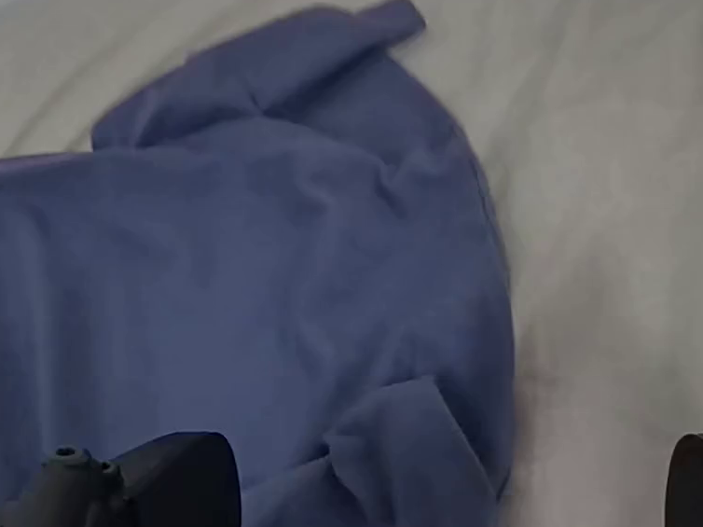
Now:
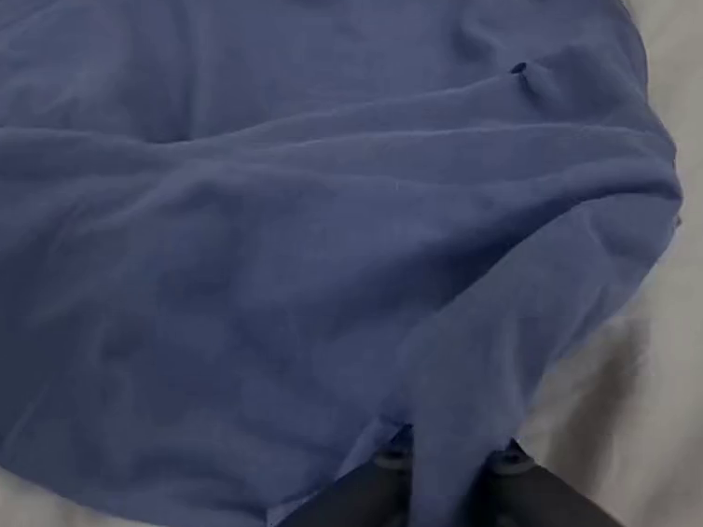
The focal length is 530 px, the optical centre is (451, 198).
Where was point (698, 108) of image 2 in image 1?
[595, 387]
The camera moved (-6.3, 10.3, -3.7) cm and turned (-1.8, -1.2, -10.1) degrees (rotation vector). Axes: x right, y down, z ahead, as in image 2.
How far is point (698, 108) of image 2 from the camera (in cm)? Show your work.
Match in image 1: (595, 387)
Lens distortion: too large to triangulate
Depth ≈ 20.4 cm
